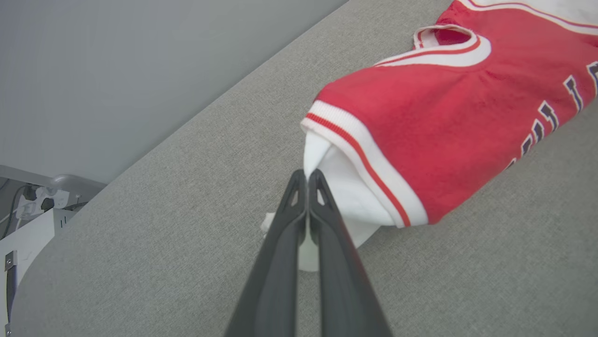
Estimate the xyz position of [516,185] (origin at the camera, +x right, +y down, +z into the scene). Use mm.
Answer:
(189, 22, 190)

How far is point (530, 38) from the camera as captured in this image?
191 millimetres

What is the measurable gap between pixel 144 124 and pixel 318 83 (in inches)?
16.14

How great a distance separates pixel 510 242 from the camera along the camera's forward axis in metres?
0.177

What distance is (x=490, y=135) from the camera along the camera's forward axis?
154mm

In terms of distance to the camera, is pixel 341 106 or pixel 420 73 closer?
pixel 341 106

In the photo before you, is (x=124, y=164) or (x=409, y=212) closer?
(x=409, y=212)

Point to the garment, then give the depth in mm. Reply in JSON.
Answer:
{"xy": [444, 131], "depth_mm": 145}

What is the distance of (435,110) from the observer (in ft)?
0.469

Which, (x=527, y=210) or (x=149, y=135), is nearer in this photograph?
(x=527, y=210)

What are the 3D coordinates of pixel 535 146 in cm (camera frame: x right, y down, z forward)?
(21.6, -1.2, 19.8)

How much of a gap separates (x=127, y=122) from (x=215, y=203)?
1.180 feet

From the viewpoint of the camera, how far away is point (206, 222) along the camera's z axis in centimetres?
22.8

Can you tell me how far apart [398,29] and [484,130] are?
0.626ft

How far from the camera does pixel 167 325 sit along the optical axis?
0.656 feet

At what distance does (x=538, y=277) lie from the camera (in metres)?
0.168

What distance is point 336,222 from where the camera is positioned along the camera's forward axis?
0.246ft

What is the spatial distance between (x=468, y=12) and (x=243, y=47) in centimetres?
38.8
